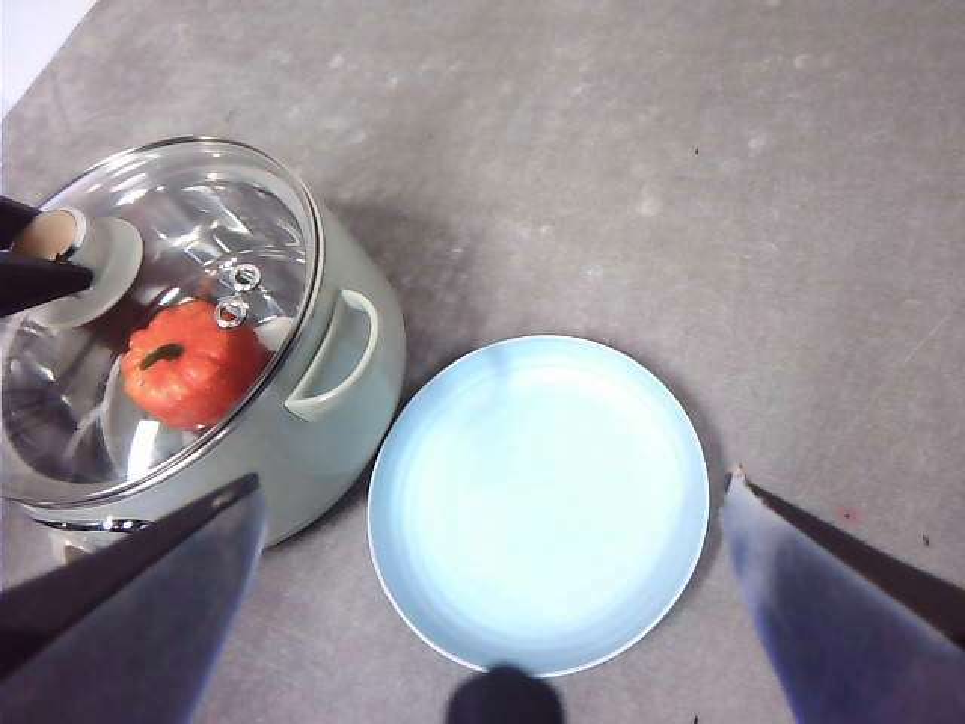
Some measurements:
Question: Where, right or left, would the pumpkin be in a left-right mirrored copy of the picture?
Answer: right

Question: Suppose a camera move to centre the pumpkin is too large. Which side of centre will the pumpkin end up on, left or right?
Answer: right

